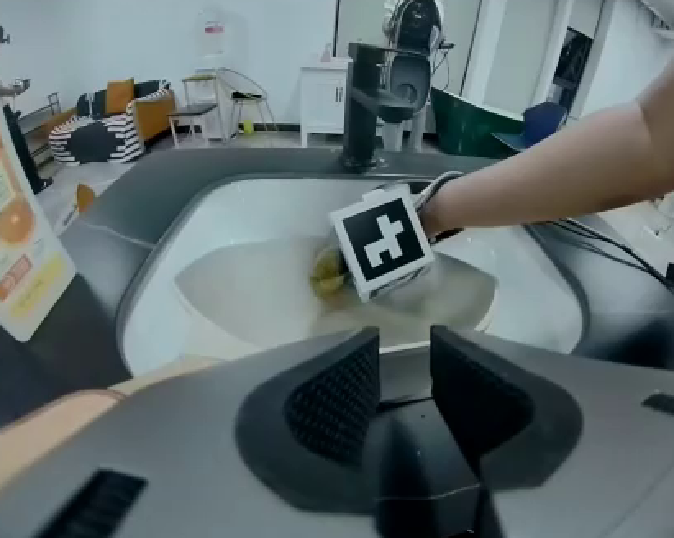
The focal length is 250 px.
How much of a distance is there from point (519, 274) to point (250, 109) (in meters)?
2.980

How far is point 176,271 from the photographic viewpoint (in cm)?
26.4

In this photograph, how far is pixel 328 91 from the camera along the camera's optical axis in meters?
1.946

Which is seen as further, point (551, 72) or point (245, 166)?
point (551, 72)

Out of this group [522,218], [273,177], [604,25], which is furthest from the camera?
[604,25]

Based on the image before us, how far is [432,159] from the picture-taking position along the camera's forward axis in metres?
0.389

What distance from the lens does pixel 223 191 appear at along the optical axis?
0.346 meters

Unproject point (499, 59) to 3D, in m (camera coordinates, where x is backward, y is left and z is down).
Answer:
(-1.716, -1.736, -2.309)

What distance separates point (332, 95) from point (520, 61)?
7.557 ft

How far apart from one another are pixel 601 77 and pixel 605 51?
0.362 metres

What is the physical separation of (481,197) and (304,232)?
10.66 inches

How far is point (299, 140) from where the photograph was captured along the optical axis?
7.849 feet

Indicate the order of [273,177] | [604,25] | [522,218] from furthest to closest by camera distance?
[604,25] → [273,177] → [522,218]

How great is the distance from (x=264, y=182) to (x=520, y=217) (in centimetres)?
33.5

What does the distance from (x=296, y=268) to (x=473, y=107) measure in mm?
2245

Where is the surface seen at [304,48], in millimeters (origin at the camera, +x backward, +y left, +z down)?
(-1900, 461, -2138)

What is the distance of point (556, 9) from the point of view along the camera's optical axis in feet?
3.458

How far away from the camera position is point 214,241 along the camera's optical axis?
12.63 inches

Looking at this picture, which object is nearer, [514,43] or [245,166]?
[245,166]

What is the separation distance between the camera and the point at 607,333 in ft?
0.507

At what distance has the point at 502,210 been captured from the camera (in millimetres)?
172

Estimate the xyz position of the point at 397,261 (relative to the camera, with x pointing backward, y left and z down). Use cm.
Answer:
(-19.0, -4.7, -0.5)

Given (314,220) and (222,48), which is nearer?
(314,220)
